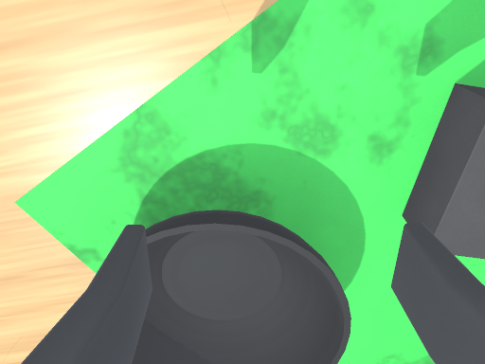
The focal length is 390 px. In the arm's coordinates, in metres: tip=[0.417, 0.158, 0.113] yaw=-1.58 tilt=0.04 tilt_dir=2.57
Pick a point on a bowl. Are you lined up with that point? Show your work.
Bowl: at (239, 295)
Spot straight below the gripper: (259, 130)
Gap right in the image ≈ -0.009 m
Gap up in the image ≈ -0.094 m
Image right, in the arm's axes = (cos(yaw), sin(yaw)) = (cos(-1.58), sin(-1.58)) = (-0.009, -1.000)
Image up, in the arm's axes = (-sin(yaw), cos(yaw)) = (1.000, -0.009)
Move = gap right * image right + gap up * image up = -0.009 * (-0.009, -1.000) + (-0.094) * (1.000, -0.009) = (-0.094, 0.010) m
New position = tip + move = (0.417, 0.158) + (-0.094, 0.010) = (0.323, 0.168) m
Distance to move = sqrt((-0.094)^2 + 0.010^2) = 0.095 m
Lined up (within 0.02 m)? 0.095 >= 0.02, so no
